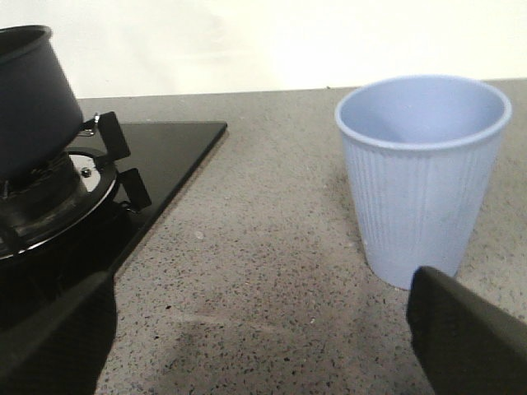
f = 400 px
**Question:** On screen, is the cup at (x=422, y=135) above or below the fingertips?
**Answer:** above

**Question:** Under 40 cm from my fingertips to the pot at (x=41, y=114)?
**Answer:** yes

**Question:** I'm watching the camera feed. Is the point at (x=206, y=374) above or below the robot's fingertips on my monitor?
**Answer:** below

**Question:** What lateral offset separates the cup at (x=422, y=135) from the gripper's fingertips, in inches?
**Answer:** right 3.6 in

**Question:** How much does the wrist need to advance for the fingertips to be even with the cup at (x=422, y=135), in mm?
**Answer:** approx. 131 mm

